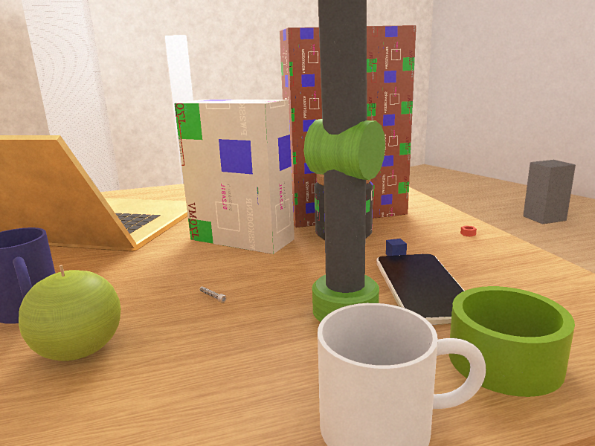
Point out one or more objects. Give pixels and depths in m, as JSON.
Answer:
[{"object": "nut", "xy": [468, 230], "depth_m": 0.671}, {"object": "laptop", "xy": [73, 200], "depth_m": 0.594}, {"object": "cube", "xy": [396, 247], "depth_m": 0.600}, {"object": "box", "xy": [237, 172], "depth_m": 0.621}]

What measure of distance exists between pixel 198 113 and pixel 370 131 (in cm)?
30.7

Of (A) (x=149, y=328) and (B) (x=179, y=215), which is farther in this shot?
(B) (x=179, y=215)

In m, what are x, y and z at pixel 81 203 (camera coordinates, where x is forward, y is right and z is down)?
(0.595, -0.281, -0.026)

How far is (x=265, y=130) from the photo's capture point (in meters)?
0.581

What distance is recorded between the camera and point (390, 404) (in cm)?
27.6

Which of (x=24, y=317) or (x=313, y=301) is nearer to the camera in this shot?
(x=24, y=317)

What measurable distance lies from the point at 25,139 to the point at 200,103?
213mm

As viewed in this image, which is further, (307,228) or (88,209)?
(307,228)

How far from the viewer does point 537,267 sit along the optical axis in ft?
1.861

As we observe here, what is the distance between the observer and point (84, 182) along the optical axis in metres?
0.559

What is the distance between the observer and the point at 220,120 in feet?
1.996

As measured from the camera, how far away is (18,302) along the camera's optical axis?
0.478 meters

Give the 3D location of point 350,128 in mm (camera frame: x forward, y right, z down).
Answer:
(394, 46, -81)

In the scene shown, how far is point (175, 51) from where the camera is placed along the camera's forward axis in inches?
78.28

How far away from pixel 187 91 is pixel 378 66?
5.037 ft

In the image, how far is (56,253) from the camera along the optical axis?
669mm

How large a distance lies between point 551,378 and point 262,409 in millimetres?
222
